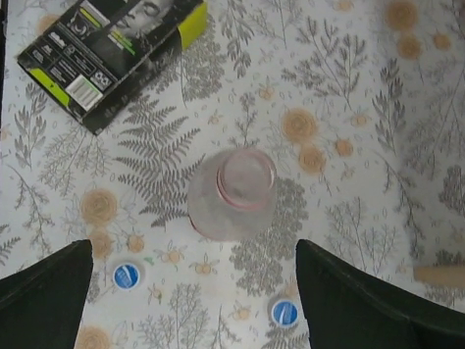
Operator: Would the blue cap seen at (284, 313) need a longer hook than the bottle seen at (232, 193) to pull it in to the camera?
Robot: yes
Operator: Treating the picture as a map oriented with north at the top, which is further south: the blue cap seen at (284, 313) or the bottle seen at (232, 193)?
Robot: the blue cap
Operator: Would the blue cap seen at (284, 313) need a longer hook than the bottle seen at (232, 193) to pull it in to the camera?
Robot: yes
